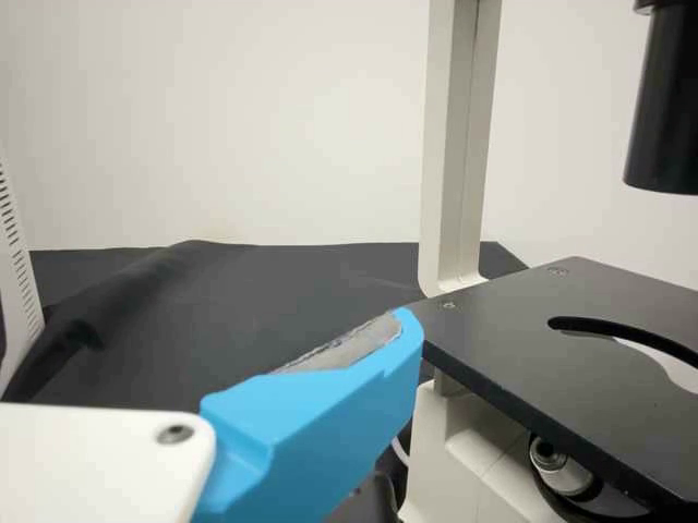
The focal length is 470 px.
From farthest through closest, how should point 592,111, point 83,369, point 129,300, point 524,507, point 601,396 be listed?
1. point 592,111
2. point 129,300
3. point 83,369
4. point 524,507
5. point 601,396

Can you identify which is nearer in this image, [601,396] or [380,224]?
[601,396]

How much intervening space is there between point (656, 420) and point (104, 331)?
64.8 centimetres

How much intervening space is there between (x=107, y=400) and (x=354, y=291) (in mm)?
414

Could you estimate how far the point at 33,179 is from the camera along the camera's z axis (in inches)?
43.13

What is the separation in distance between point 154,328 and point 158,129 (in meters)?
0.539

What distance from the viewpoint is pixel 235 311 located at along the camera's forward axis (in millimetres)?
746

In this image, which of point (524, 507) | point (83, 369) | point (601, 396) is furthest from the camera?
point (83, 369)

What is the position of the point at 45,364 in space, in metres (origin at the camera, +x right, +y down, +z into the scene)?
(-0.347, 0.119, 0.548)

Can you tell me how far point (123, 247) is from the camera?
1143 mm

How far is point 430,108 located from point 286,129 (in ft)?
2.488

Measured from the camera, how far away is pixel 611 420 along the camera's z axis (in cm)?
18.6

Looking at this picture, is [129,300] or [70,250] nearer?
[129,300]

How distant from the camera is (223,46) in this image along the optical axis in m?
0.974

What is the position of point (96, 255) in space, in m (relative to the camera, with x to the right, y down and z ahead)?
(-0.580, -0.011, 1.097)

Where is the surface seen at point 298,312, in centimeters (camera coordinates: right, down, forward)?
(-8.0, 8.1, 74.0)

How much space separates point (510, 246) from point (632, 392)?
2.881 feet

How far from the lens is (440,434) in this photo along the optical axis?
1.026 ft

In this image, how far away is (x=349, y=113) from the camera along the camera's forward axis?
100.7 cm

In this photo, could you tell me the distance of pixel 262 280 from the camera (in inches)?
34.41

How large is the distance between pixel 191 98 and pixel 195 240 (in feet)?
1.013

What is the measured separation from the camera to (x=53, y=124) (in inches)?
41.35

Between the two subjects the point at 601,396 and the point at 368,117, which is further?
the point at 368,117
